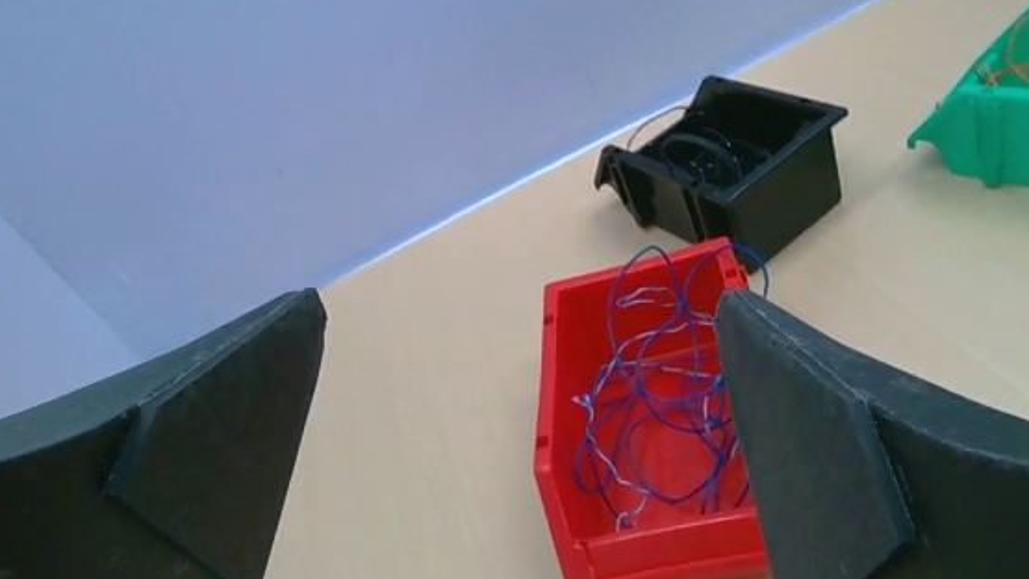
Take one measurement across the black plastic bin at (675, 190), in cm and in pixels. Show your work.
True size ≈ 16.2 cm
Edge pixels: (645, 144), (841, 193)
Apparent size = √((841 - 645)² + (193 - 144)²) = 202 px
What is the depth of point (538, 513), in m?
0.412
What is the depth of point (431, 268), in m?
0.643
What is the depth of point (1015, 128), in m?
0.467
